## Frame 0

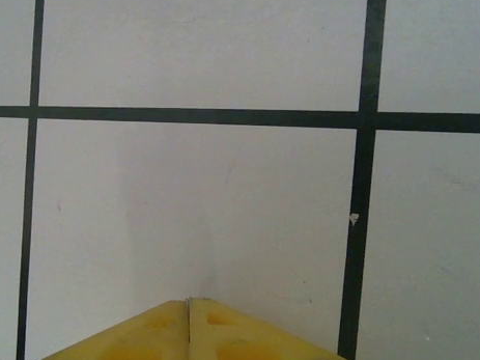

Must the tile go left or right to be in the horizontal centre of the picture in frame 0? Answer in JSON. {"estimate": "right"}
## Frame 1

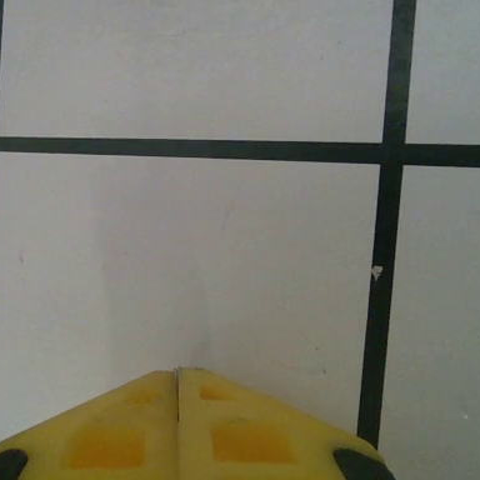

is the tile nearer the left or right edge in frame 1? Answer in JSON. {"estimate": "left"}
